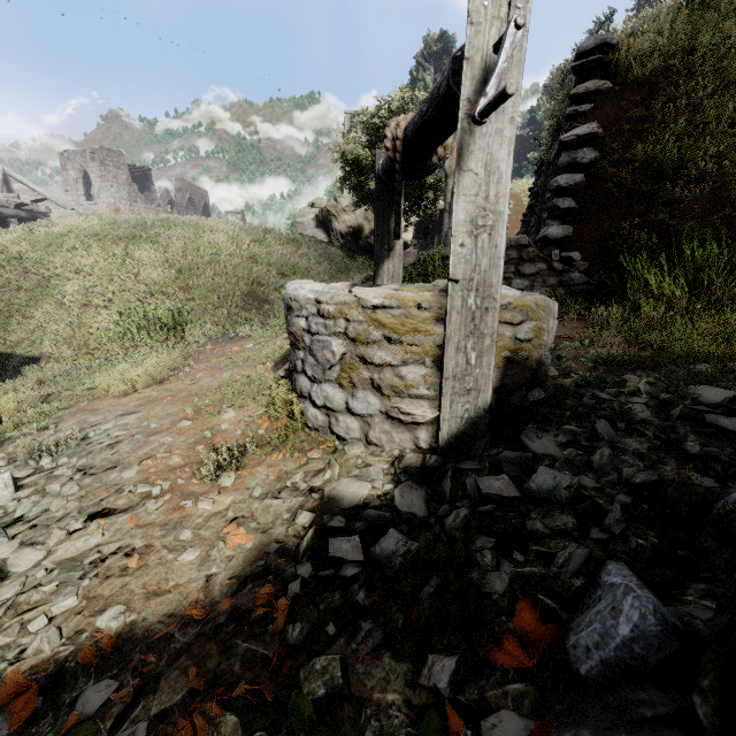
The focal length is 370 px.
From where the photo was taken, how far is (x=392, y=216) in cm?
369

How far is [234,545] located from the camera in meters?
1.63

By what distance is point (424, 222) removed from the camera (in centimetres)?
2366

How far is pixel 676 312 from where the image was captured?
3.44 m

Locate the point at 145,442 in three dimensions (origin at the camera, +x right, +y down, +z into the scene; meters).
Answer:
(-1.71, 0.57, 2.82)

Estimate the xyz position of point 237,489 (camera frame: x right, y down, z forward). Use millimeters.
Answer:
(-728, 677, 2053)

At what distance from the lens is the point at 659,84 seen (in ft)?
13.3

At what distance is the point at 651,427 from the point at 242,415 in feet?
8.98

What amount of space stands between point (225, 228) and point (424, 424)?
10160 millimetres

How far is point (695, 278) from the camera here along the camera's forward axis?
354 cm

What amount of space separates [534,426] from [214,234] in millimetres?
10068

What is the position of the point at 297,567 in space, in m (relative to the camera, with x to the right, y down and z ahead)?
(-0.29, 0.81, 1.49)

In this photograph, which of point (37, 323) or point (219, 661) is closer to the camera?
point (219, 661)

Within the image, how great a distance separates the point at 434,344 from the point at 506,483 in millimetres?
768

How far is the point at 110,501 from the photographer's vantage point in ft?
7.04

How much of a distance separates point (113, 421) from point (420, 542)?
3.10 m

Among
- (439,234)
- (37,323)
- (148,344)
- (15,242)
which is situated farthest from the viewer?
(439,234)

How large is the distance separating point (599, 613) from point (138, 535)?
1.97 metres

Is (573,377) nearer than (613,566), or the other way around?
(613,566)

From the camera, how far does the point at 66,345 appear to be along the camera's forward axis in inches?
291

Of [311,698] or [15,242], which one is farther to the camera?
[15,242]

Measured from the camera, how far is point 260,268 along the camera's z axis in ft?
29.3

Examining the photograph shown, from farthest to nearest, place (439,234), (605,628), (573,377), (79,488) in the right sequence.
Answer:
(439,234) → (573,377) → (79,488) → (605,628)
